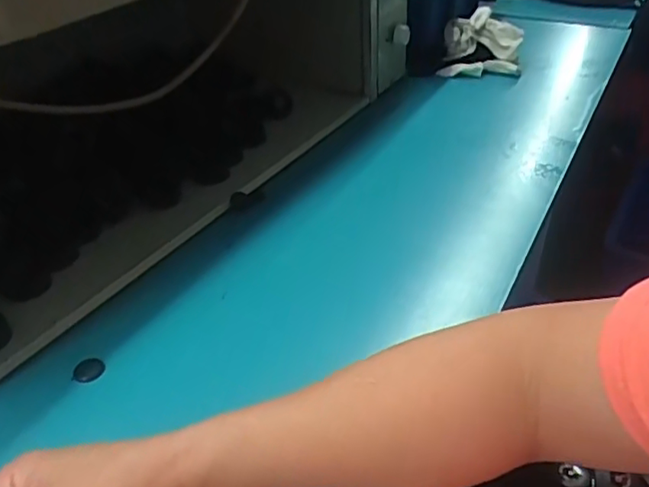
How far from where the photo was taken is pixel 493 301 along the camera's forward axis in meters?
0.960

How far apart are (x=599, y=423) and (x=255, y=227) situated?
1.481 feet

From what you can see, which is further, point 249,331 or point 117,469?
point 249,331

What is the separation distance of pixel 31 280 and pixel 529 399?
42.8 cm

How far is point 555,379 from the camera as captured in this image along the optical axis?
0.297 meters

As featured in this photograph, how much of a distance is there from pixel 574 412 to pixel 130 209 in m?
0.498

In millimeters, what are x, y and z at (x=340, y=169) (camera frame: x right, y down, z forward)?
(24, -106, 852)

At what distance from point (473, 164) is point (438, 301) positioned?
297mm

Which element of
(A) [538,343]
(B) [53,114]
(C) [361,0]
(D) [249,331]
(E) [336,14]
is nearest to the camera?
(A) [538,343]

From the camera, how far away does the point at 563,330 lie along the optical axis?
306 millimetres

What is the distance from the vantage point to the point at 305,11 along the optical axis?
2.665ft

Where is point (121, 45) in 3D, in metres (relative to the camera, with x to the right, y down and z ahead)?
(-0.367, -0.357, 1.068)

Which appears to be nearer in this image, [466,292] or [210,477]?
[210,477]

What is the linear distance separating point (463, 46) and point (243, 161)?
58.8 cm

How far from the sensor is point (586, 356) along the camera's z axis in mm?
291

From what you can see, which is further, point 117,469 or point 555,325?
point 555,325

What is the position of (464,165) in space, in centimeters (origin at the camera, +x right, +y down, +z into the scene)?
(21.1, -11.8, 89.0)

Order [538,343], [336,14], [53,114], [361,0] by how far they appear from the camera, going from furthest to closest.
[361,0]
[336,14]
[53,114]
[538,343]

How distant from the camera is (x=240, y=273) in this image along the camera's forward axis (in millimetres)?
653

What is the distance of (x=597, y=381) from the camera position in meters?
0.289

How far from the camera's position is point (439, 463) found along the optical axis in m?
0.312

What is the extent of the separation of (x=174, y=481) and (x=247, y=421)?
0.151 ft

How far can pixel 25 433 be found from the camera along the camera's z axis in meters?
0.406
